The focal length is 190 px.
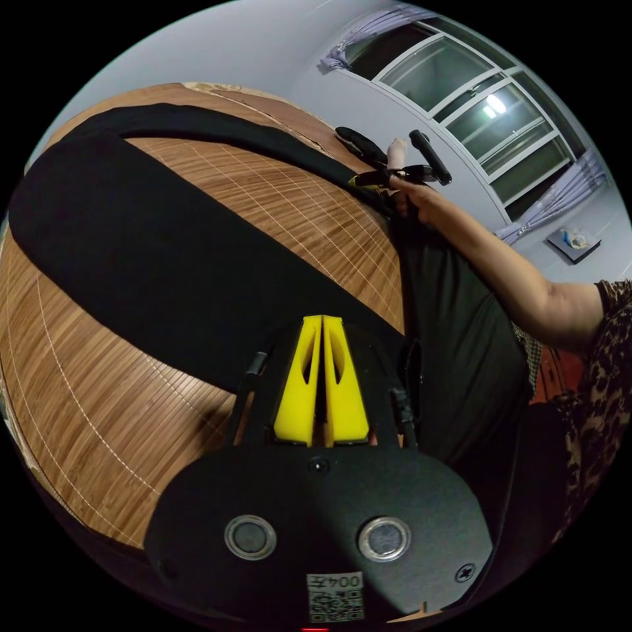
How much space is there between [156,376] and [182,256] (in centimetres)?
11.6

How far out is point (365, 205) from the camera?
0.436 metres

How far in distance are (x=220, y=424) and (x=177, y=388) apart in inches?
1.74

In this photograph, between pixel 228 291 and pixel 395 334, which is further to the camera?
pixel 395 334

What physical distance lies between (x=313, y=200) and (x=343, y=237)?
3.86 inches

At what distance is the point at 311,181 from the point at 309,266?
0.254 meters

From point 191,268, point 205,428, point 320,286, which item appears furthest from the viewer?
point 320,286

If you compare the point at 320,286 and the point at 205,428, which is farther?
the point at 320,286

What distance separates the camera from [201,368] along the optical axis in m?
0.131

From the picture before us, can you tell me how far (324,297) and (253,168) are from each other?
28.1cm

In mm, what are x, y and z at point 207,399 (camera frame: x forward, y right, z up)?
(124, -88, -61)

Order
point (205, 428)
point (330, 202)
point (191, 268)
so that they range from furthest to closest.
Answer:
point (330, 202)
point (191, 268)
point (205, 428)

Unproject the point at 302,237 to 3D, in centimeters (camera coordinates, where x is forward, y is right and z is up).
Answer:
(25.3, -2.3, 12.2)

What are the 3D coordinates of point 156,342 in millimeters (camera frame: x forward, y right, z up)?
(116, -131, -17)

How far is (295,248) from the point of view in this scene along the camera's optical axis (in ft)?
0.776

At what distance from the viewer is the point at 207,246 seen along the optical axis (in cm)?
16.8

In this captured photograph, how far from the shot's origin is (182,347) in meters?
0.127

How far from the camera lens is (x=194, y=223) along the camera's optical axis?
16.7 centimetres

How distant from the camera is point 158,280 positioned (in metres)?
0.130

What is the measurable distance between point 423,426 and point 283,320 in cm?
24.6

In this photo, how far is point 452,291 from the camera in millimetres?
284

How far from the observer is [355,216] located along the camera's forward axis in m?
0.373

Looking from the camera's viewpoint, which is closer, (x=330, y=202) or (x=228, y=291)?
(x=228, y=291)
